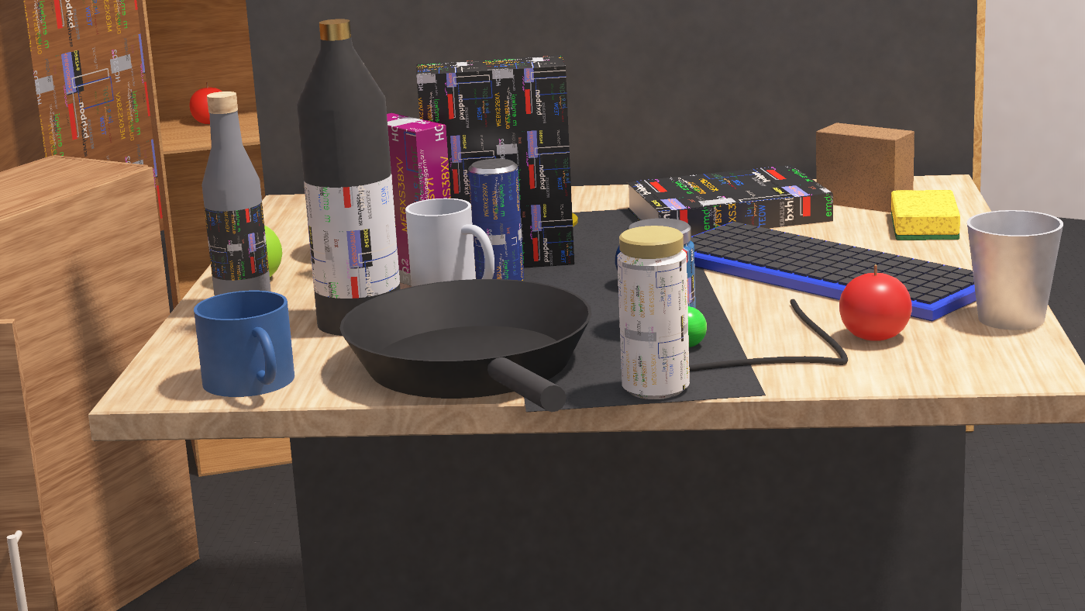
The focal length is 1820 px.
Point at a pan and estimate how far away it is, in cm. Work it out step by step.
Location: (470, 334)
Edge pixels: (341, 323), (574, 350)
Apparent size = sqrt((574 - 341)^2 + (350 - 323)^2) = 235 px
True size: about 23.2 cm
Depth = focal length * true size / apparent size = 1820 * 23.2 / 235 = 179.7 cm
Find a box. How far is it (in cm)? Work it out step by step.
Location: (864, 164)
Edge pixels: (816, 162), (913, 172)
Apparent size = sqrt((913 - 816)^2 + (172 - 162)^2) = 98 px
True size: about 11.6 cm
Depth = focal length * true size / apparent size = 1820 * 11.6 / 98 = 215.4 cm
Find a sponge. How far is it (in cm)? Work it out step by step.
Location: (924, 215)
Edge pixels: (891, 215), (959, 215)
Apparent size = 959 - 891 = 68 px
True size: about 7.5 cm
Depth = focal length * true size / apparent size = 1820 * 7.5 / 68 = 200.7 cm
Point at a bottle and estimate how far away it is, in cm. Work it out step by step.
Location: (233, 205)
Edge pixels: (203, 196), (260, 189)
Apparent size = sqrt((260 - 203)^2 + (196 - 189)^2) = 57 px
True size: about 5.9 cm
Depth = focal length * true size / apparent size = 1820 * 5.9 / 57 = 188.4 cm
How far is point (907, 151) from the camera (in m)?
2.166
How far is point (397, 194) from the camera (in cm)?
195.9
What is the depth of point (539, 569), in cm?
258.2
